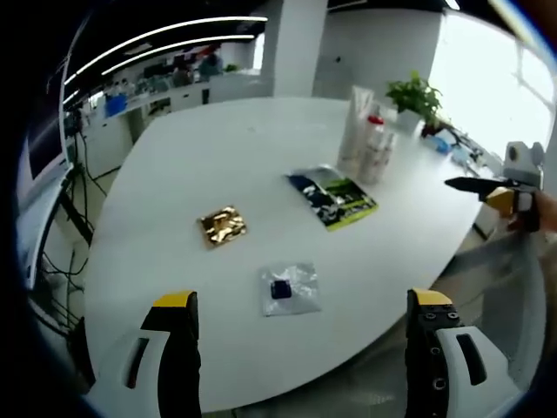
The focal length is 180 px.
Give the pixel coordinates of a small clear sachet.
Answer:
[290,288]

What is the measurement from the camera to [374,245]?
256 mm

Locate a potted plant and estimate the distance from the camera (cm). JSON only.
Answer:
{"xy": [415, 97], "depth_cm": 68.9}

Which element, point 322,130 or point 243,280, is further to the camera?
point 322,130

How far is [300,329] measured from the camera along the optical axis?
0.167 metres

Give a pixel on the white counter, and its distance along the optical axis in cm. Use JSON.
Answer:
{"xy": [226, 157], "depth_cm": 38.8}

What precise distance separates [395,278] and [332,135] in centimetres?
47.5

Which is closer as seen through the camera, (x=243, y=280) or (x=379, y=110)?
(x=243, y=280)

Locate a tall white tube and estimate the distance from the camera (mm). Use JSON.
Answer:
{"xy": [355, 122], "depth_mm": 310}

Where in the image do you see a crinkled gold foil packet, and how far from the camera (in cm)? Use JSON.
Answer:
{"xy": [222, 225], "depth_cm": 25.3}

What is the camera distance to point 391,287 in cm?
20.7

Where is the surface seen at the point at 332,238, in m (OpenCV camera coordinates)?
(0.051, 0.034, 0.258)

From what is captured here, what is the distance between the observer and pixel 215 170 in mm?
350

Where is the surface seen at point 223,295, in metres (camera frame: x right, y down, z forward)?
(-0.084, 0.092, 0.182)

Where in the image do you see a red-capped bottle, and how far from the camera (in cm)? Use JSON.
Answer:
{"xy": [376, 148], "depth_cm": 30.8}

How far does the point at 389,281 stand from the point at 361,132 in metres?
0.277

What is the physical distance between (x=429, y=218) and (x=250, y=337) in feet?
1.258

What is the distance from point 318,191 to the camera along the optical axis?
325 millimetres

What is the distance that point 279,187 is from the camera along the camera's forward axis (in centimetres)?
32.6

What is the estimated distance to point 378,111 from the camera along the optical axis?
31.6cm

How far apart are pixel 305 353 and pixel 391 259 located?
0.571ft

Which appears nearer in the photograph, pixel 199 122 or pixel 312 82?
pixel 199 122

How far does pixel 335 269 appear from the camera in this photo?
224 mm
